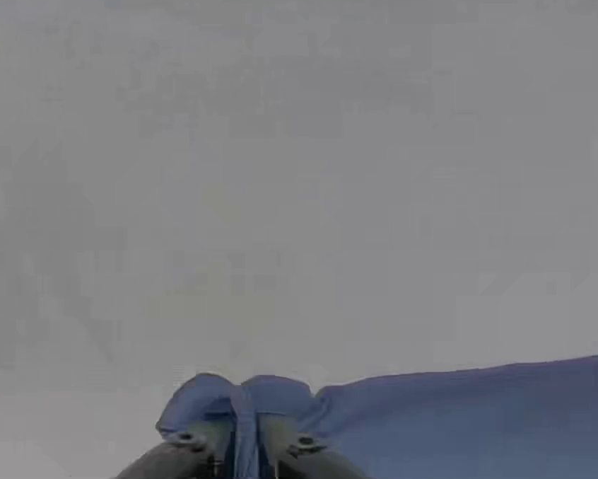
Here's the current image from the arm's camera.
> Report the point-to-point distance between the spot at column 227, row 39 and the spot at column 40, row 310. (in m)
0.198 m
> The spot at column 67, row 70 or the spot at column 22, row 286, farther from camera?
the spot at column 67, row 70
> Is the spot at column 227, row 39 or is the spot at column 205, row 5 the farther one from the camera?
the spot at column 205, row 5
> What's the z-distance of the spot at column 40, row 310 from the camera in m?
0.131 m
